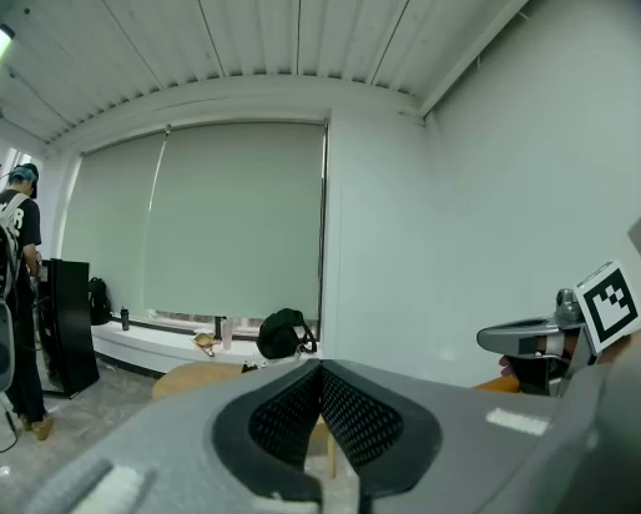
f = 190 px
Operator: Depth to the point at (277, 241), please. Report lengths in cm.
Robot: 158.2 cm or so.
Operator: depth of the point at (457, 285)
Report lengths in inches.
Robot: Maybe 51.6 in.
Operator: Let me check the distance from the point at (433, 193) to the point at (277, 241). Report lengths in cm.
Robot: About 146.4 cm, straight-line.
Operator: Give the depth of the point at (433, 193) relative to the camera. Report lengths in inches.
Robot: Roughly 61.0 in from the viewpoint.
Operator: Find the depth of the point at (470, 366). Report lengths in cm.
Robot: The point at (470, 366) sits about 104.8 cm away.
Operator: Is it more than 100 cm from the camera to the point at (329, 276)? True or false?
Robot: True
